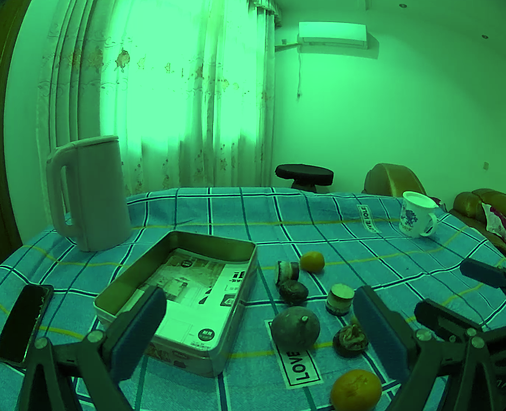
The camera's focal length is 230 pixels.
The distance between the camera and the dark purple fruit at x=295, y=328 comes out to 18.6 centimetres.
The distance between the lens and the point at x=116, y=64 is 80.5 centimetres.
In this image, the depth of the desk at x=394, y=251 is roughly 39.2 centimetres.
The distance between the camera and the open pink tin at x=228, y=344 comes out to 19.0 centimetres.
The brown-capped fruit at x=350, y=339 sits 18.9 centimetres from the camera.
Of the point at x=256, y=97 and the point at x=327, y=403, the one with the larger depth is the point at x=256, y=97.
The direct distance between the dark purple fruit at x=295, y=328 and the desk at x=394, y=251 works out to 32.8 centimetres.
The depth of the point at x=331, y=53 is 213.3 centimetres.
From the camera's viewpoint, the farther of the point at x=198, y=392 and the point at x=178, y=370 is the point at x=178, y=370.
